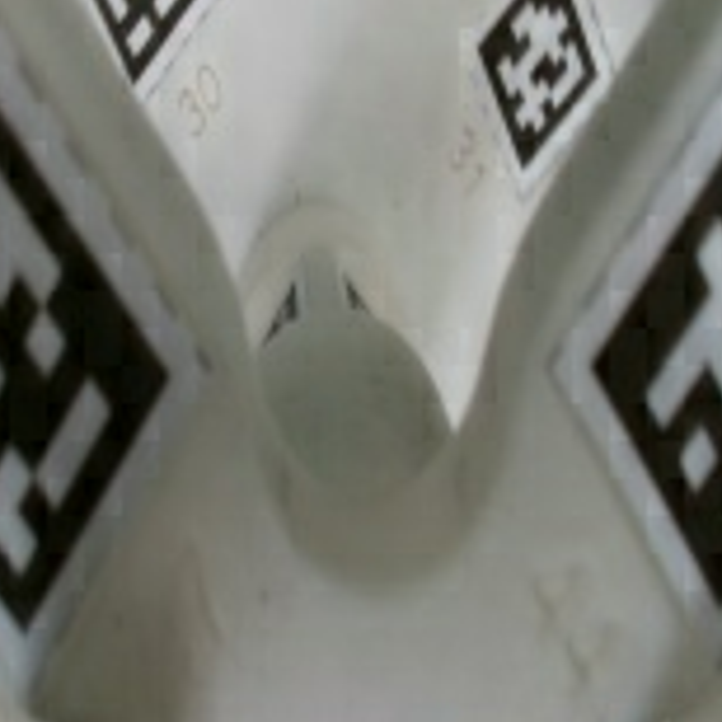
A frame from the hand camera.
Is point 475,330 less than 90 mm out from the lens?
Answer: nope
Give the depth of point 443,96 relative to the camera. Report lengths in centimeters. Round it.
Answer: Point 443,96 sits about 17 cm away.
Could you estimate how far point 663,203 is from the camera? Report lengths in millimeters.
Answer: About 61 mm.
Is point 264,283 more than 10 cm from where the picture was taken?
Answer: yep
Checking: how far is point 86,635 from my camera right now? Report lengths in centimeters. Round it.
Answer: Estimated at 7 cm.
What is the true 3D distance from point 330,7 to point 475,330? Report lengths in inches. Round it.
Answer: It comes to 2 in.
